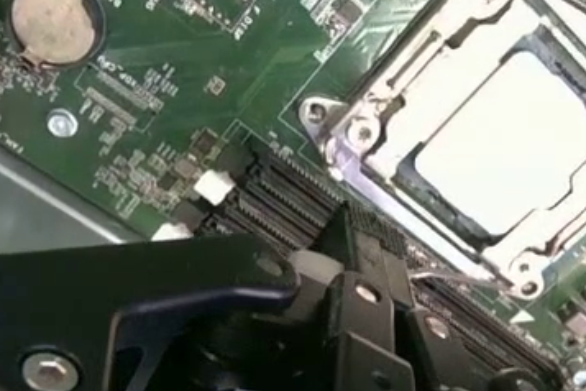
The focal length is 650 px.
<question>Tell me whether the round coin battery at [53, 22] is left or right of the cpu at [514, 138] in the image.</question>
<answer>left</answer>
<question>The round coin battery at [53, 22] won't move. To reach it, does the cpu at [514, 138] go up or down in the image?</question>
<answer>up</answer>
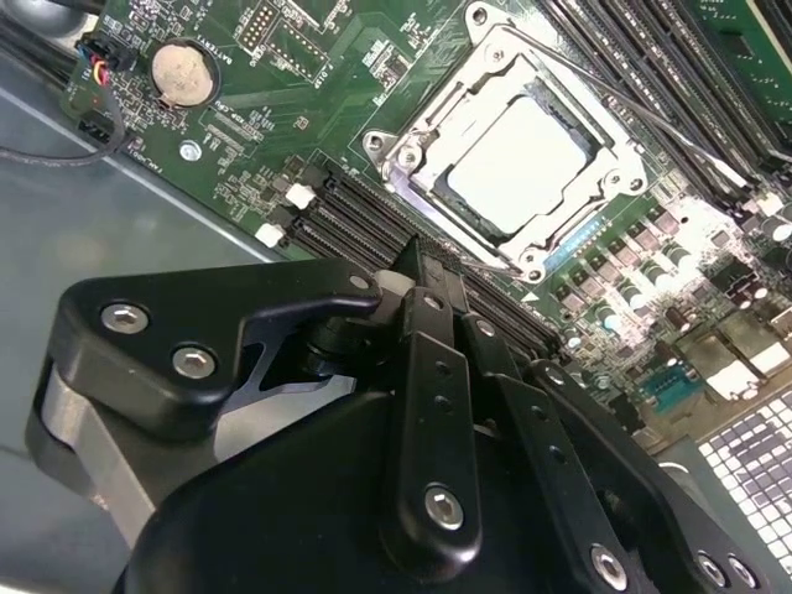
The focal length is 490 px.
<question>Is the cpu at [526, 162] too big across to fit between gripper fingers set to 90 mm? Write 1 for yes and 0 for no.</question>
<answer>0</answer>
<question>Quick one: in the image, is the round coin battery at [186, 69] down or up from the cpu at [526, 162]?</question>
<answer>up</answer>
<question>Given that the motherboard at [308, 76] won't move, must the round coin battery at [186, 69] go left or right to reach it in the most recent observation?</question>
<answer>right</answer>
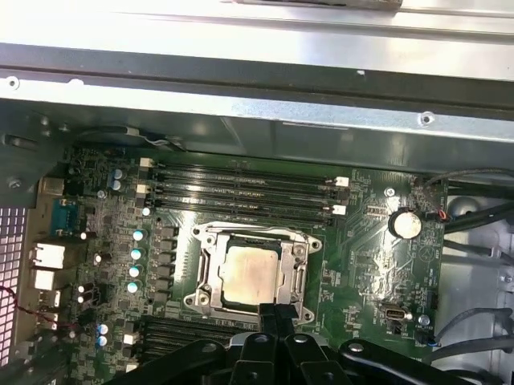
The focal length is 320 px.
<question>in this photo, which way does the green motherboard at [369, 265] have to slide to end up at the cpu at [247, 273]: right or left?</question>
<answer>left</answer>
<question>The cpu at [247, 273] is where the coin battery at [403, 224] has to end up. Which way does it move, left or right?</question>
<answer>left</answer>
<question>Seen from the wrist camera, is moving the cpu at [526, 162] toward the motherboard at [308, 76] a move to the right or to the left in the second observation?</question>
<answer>left</answer>
